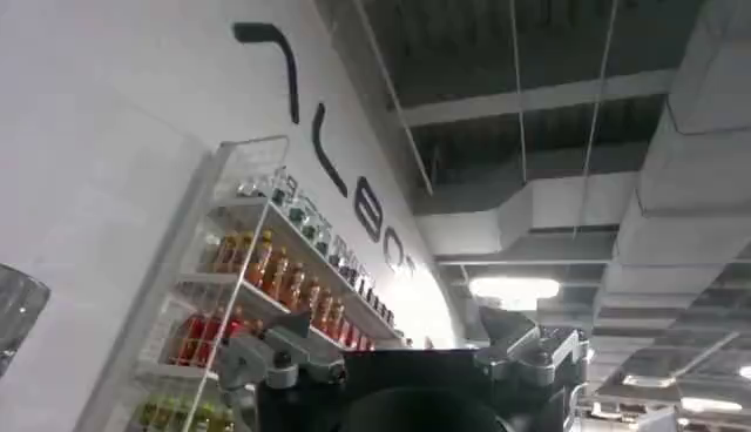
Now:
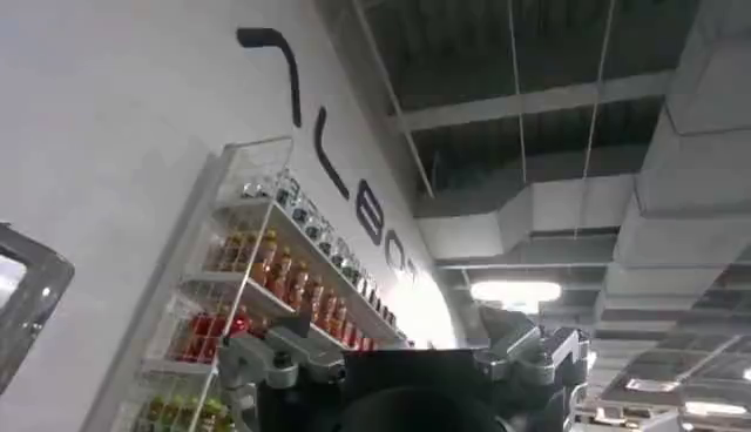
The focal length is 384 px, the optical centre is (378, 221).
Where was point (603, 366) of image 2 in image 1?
[600, 362]
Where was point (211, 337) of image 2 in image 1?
[205, 340]
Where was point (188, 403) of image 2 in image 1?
[181, 406]
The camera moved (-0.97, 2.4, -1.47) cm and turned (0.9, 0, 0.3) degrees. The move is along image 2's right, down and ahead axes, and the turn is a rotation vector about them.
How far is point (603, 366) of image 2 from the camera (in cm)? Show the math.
Same point in image 1: (600, 362)
Lens distortion: small
With the camera's turn undone = (600, 362) rotated by (-0.9, 0, -0.3) degrees = (602, 368)
Disparity in y = 368 - 366 = 2 px, too small to triangulate
Depth: about 551.5 cm
